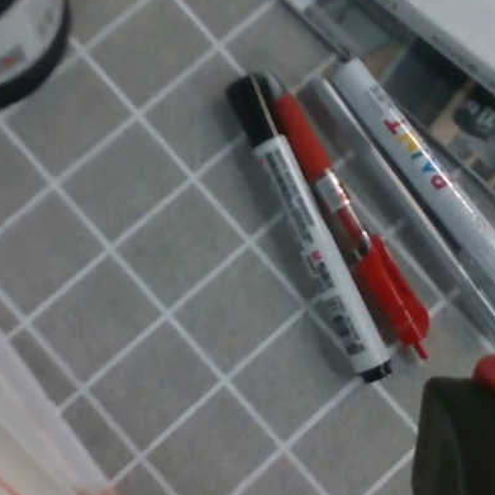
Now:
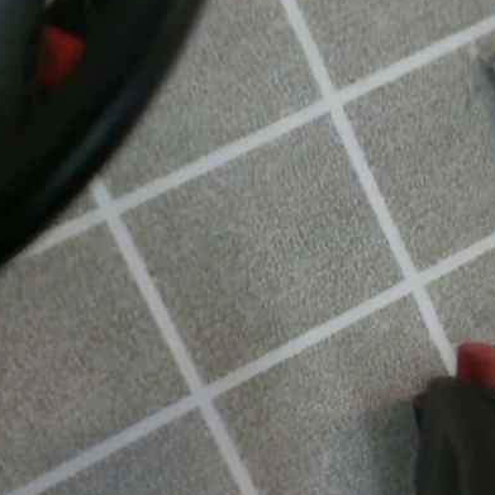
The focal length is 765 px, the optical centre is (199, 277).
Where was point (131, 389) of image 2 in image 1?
[103, 116]
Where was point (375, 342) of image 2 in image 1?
[201, 71]
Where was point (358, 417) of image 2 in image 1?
[202, 104]
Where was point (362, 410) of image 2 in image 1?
[203, 101]
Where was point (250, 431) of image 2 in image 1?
[157, 121]
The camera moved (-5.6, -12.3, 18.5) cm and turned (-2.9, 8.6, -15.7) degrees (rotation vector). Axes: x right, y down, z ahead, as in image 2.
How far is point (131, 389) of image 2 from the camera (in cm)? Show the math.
In image 1: (103, 116)
Lens distortion: small
Corrected for the turn = (103, 116) rotated by (2.9, -8.6, 15.7) degrees = (38, 34)
Shift in y = 34 − 389 = -355 px
Pixels from centre = 34 − 277 = -243 px
Depth = (focal length × move down − pixels from centre × move ahead) ÷ shift = (765 × (-12.3) − (-243) × 18.5) ÷ (-355) = (-9409.5 − (-4495.5)) ÷ (-355) = -4914 ÷ (-355) = 13.8 cm
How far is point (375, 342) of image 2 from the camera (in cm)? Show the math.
In image 1: (201, 71)
Lens distortion: small
Corrected for the turn = (201, 71) rotated by (2.9, -8.6, 15.7) degrees = (149, 21)
Shift in y = 21 − 342 = -321 px
Pixels from centre = 21 − 277 = -256 px
Depth = (focal length × move down − pixels from centre × move ahead) ÷ shift = (765 × (-12.3) − (-256) × 18.5) ÷ (-321) = (-9409.5 − (-4736)) ÷ (-321) = -4673.5 ÷ (-321) = 14.6 cm
